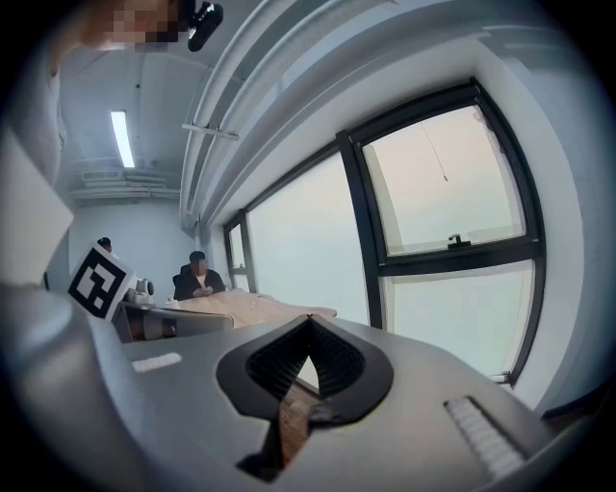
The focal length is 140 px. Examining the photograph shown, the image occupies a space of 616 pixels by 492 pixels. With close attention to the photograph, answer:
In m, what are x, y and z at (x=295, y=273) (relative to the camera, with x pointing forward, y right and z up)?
(1.350, -0.138, -0.284)

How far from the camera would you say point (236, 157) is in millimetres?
1156

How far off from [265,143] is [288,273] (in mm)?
1183

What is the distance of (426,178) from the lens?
0.594 meters

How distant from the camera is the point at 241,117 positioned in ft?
2.420

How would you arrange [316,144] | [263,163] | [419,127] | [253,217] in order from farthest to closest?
1. [253,217]
2. [263,163]
3. [316,144]
4. [419,127]

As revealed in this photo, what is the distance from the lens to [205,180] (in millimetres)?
1329

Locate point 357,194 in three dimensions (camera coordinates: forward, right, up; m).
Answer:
(0.788, 0.269, 0.280)

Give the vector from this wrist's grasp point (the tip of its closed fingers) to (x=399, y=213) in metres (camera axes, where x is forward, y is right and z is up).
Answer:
(0.608, 0.495, 0.215)

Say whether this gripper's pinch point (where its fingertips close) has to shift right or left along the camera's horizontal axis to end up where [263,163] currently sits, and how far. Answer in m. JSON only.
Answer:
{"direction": "left", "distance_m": 0.366}

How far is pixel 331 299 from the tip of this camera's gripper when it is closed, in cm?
105.8

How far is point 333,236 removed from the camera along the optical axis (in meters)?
1.033

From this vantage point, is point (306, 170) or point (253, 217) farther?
point (253, 217)

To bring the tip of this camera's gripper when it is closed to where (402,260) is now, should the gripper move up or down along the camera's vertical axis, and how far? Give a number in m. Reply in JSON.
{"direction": "down", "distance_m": 0.038}

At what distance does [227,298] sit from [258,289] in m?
0.768

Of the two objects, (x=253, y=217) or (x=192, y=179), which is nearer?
(x=192, y=179)

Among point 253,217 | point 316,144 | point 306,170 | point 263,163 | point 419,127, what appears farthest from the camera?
point 253,217

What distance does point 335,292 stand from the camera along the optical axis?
1051mm

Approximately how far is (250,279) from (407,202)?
6.386 feet

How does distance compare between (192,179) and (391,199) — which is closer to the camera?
(391,199)

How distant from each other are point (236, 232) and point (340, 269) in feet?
6.520

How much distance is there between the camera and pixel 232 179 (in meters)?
1.490

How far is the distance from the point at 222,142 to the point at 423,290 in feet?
5.532

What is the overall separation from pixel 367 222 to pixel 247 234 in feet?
5.421

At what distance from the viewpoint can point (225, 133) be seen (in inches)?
32.33

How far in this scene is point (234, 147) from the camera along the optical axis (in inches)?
42.10

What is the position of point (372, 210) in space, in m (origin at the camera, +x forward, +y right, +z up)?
(0.767, 0.343, 0.182)
